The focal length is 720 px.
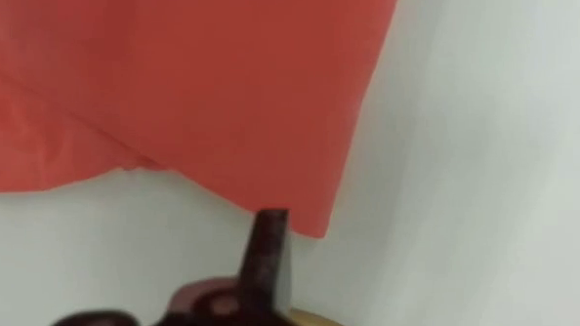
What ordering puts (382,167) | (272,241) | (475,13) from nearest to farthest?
(272,241) < (475,13) < (382,167)

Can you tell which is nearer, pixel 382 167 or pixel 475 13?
pixel 475 13

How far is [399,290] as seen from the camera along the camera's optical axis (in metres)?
0.35

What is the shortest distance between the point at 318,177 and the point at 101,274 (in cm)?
15.6

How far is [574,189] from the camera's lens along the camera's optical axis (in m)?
0.30

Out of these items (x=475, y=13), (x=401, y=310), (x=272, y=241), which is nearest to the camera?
(x=272, y=241)

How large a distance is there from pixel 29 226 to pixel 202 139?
5.15 inches

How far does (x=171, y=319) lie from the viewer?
122mm

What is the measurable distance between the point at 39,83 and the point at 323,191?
13.3 cm

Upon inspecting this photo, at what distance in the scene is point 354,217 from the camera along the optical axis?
33.3 centimetres

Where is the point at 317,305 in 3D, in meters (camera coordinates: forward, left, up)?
(0.367, -0.015, -0.072)

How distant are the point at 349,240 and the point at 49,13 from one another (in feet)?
0.54

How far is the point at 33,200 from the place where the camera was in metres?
0.38

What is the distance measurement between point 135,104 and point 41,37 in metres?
0.05

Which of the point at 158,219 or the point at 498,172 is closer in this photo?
the point at 498,172

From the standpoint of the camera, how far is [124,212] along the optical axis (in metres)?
0.37

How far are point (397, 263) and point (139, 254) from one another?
0.441 feet

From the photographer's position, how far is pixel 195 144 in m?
0.31

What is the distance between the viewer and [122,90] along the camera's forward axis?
31.2 centimetres

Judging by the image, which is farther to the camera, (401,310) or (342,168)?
(401,310)

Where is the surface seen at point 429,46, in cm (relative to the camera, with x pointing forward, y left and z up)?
(28.2, -5.6, 4.7)

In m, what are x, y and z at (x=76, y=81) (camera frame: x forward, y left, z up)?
(0.316, 0.092, 0.035)

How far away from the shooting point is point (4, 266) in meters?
0.41
